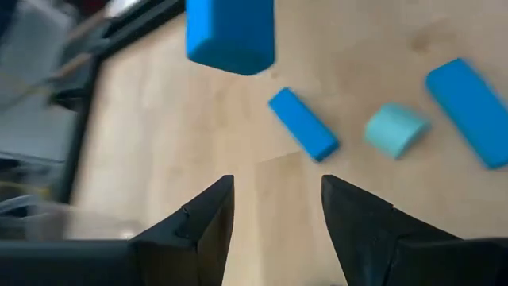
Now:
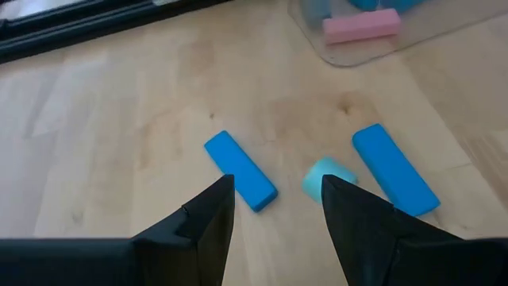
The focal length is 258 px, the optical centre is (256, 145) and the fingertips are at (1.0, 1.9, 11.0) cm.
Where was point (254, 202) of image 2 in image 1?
[315, 154]
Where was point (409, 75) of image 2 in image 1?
out of view
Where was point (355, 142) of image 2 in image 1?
[428, 83]
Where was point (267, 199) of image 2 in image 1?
[327, 151]
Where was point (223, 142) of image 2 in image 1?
[285, 99]
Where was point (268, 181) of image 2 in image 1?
[329, 133]
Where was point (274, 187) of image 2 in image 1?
[334, 139]
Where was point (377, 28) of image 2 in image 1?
out of view
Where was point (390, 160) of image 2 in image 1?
[472, 100]
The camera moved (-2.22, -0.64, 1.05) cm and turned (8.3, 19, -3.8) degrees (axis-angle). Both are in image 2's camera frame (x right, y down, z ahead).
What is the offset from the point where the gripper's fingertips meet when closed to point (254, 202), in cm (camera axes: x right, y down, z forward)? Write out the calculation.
Match in image 1: (315, 154)
Lens distortion: small
Without the rotation = (315, 154) rotated by (-8.3, -19, 3.8) degrees = (227, 193)
Parallax in x = 227 − 254 = -27 px
Pixels from centre = 227 − 256 = -29 px
Depth = (focal length × move right − pixels from centre × move ahead) ÷ parallax = (258 × (-2.22) − (-29) × 1.05) ÷ (-27) = (-572.76 − (-30.45)) ÷ (-27) = -542.31 ÷ (-27) = 20.1 cm
Right of the camera = (x − centre x) × depth ÷ focal length = (254 − 256) × 20.1 ÷ 258 = -0.2 cm
Down from the camera = (y − centre y) × depth ÷ focal length = (202 − 145) × 20.1 ÷ 258 = 4.4 cm
From the fingertips = (right, down, depth) − fingertips = (-0.2, 4.4, 20.1) − (1.0, 1.9, 11.0) = (-1.2, 2.5, 9.1) cm
Between the fingers? no
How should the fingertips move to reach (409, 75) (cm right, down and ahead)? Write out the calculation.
Match in image 1: out of view, so can't triangulate
Depth by eye ≈ 24.7 cm
Right of the camera ≈ 14.9 cm
Down from the camera ≈ -6.7 cm
From the fingertips = (right, down, depth) − fingertips = (14.9, -6.7, 24.7) − (1.0, 1.9, 11.0) = (13.9, -8.6, 13.7) cm
Between the fingers? no
